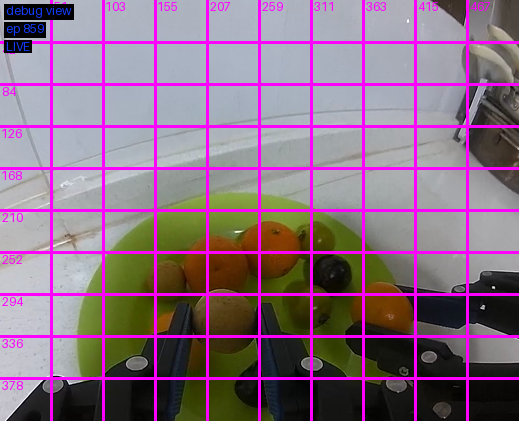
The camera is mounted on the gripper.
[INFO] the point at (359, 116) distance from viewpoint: 32.4 cm.
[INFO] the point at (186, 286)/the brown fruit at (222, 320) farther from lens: The point at (186, 286).
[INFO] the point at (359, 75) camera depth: 28.3 cm.
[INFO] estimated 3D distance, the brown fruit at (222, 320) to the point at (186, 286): 7.7 cm.
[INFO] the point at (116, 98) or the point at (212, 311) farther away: The point at (116, 98).
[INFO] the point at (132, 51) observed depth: 15.6 cm.
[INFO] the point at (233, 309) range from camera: 10.2 cm.
